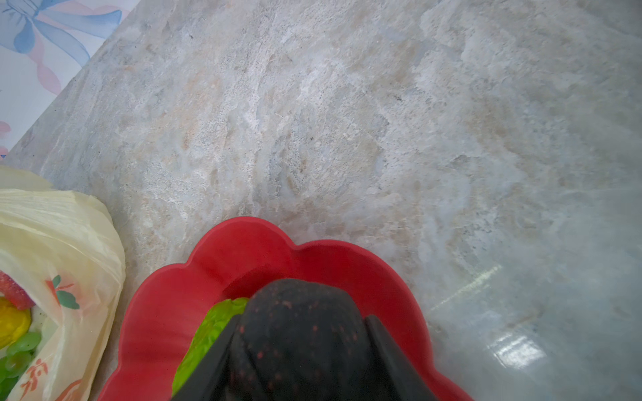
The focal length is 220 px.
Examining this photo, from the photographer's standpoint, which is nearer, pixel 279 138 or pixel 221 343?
pixel 221 343

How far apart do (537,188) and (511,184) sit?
14mm

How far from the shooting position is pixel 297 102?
0.737 feet

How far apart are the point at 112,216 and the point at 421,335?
1.149 ft

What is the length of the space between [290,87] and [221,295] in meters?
0.194

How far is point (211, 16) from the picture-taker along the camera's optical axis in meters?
0.297

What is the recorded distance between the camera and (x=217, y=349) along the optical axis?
0.071 meters

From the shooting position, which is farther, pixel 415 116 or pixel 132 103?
pixel 132 103

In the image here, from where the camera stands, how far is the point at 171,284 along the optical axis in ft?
0.575

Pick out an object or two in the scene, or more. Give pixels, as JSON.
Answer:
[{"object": "dark avocado", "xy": [298, 340]}]

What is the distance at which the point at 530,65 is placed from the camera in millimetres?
164

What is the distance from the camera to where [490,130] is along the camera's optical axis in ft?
0.536

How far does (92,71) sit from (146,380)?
455 mm

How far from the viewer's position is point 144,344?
0.174 m

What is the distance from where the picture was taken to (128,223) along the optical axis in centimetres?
27.0

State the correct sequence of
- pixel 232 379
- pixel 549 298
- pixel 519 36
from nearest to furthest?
pixel 232 379 → pixel 549 298 → pixel 519 36

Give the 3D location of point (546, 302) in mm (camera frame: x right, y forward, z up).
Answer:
(143, 135, -57)

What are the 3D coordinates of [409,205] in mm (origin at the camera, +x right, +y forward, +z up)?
(77, 171, -4)
